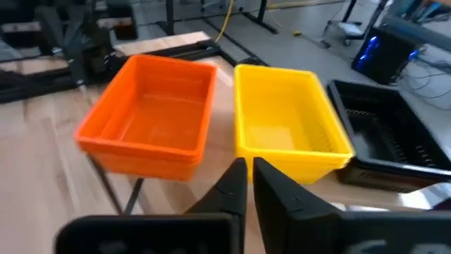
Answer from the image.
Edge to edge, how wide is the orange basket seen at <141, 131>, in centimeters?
11.6
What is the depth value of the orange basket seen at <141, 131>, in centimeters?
29.5
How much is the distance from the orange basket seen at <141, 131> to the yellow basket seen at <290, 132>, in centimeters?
20.8
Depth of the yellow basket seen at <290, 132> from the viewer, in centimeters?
33.7
